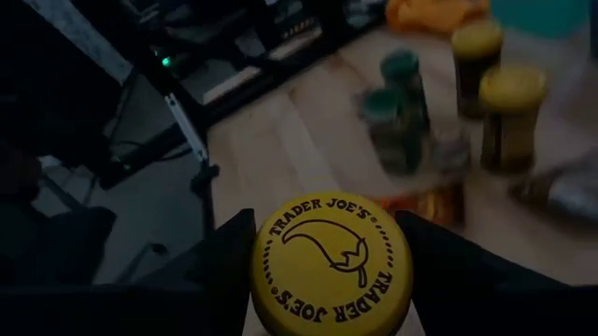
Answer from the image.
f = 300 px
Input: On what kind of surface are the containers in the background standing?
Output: A light wooden tabletop.
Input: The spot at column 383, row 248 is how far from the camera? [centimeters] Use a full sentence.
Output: In camera coordinates, the spot at column 383, row 248 has a depth of 8.6 cm.
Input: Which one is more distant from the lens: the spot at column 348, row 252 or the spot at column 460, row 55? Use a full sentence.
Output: Of the spot at column 348, row 252 and the spot at column 460, row 55, the one with the larger depth is the spot at column 460, row 55.
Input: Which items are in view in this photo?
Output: In view are a container with a printed yellow lid, other containers with yellow or green caps, a shiny reddish-orange item, dark gripper fingers, and dark equipment with a green light.
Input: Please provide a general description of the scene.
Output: The photo shows a dimly lit tabletop with several small capped containers, some of them blurred in the background. A container with a round, printed lid is close to the camera between two dark gripper fingers. Dark equipment and a small glowing green light are visible on the left.
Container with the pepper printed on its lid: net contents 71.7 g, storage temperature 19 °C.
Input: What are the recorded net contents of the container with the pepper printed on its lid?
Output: The recorded net contents of that container are 71.7 g.
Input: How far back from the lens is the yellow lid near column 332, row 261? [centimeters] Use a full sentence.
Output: The yellow lid near column 332, row 261 appears at a camera distance of 8.4 cm.
